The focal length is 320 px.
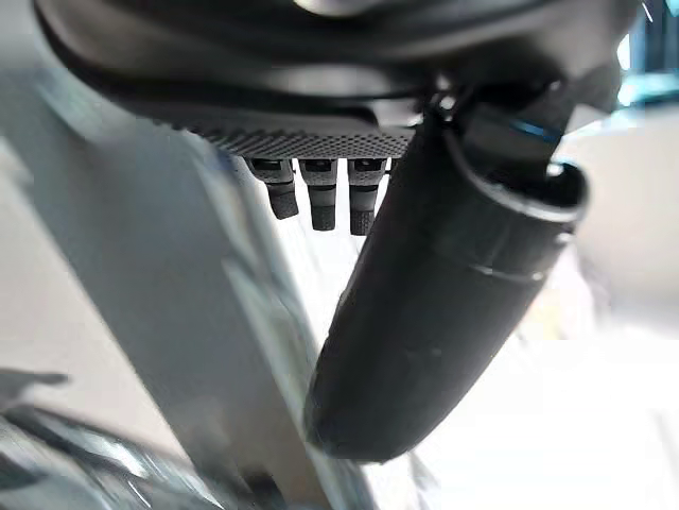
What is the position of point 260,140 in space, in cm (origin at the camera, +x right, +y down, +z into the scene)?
(-2.1, -2.8, 7.2)

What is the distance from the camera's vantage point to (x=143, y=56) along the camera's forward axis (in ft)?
0.15

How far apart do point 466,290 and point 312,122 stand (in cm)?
4.2

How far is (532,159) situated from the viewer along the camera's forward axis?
2.05 inches

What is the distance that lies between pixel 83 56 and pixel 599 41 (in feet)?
0.24

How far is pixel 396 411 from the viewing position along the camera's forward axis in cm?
7.0

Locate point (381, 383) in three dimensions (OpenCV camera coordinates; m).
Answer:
(0.006, 0.025, 0.068)

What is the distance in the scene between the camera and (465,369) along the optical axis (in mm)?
65

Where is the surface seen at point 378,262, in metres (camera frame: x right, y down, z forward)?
(0.004, -0.001, 0.062)

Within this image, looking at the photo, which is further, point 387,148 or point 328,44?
point 387,148

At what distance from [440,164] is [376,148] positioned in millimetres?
28

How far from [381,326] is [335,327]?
0.64 inches

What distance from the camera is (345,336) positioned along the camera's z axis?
0.07 meters

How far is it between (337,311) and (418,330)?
0.074 feet

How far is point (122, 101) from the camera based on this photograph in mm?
53

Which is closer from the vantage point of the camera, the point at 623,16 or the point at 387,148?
the point at 623,16

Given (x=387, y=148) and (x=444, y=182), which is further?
(x=387, y=148)

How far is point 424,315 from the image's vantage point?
0.194 ft

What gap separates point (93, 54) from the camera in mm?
46

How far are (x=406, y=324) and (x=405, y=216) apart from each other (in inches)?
0.81

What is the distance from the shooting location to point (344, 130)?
0.06m
